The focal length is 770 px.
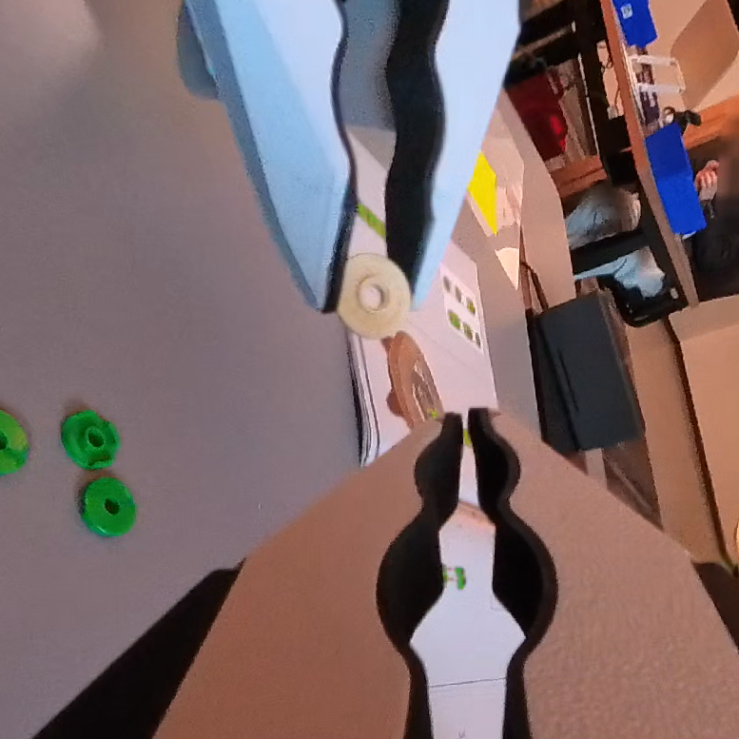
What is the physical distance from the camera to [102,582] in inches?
8.03

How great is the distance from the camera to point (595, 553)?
9.2 centimetres

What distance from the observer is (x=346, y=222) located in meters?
0.154

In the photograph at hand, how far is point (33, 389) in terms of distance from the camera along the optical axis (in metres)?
0.210

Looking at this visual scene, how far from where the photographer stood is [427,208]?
16.3cm

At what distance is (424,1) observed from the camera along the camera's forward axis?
0.168 metres

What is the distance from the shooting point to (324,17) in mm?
149

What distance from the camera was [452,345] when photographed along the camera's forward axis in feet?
1.528
